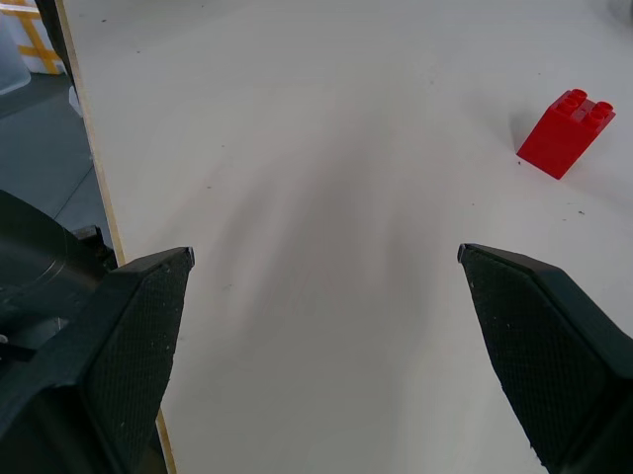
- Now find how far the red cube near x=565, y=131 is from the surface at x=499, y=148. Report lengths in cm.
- approx 3.9cm
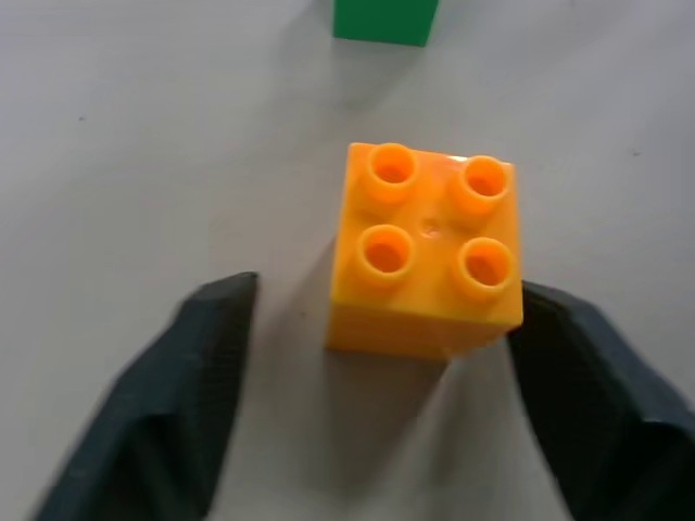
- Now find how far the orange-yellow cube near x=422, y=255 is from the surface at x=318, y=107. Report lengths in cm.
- approx 7.5cm
